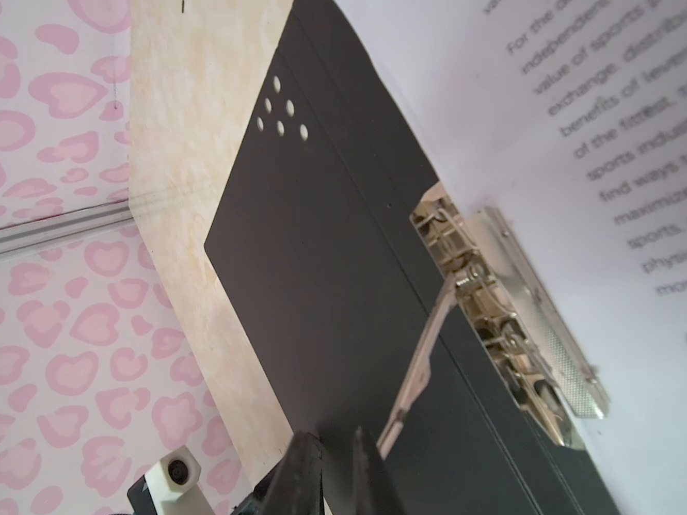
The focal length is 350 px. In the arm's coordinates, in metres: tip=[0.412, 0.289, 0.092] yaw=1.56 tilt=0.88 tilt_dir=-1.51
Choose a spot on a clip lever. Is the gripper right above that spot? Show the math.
Clip lever: pixel (420, 360)
Spot straight below the gripper: (474, 323)
Error right in the image ~ -0.020 m
Error up in the image ~ -0.034 m
Image right, in the arm's axes = (cos(yaw), sin(yaw)) = (cos(1.56), sin(1.56)) = (0.011, 1.000)
Image up, in the arm's axes = (-sin(yaw), cos(yaw)) = (-1.000, 0.011)
Move = error right * image right + error up * image up = -0.020 * (0.011, 1.000) + (-0.034) * (-1.000, 0.011) = (0.034, -0.020) m
New position = tip + move = (0.412, 0.289) + (0.034, -0.020) = (0.446, 0.269) m
Length of the move = sqrt(0.034**2 + (-0.020)**2) = 0.039 m
Lined up (within 0.02 m)? 0.039 >= 0.02, so no
